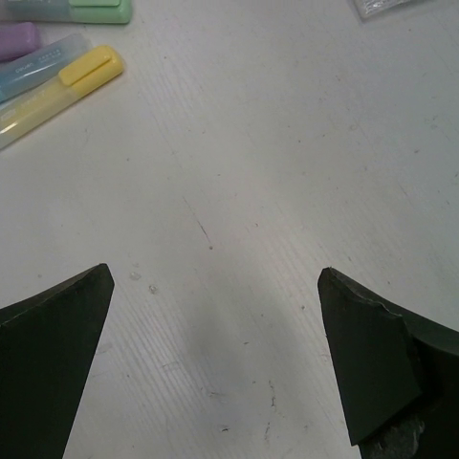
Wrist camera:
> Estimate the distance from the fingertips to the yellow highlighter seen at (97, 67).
20.7 cm
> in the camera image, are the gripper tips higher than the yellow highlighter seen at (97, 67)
no
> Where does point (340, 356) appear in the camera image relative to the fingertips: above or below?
below
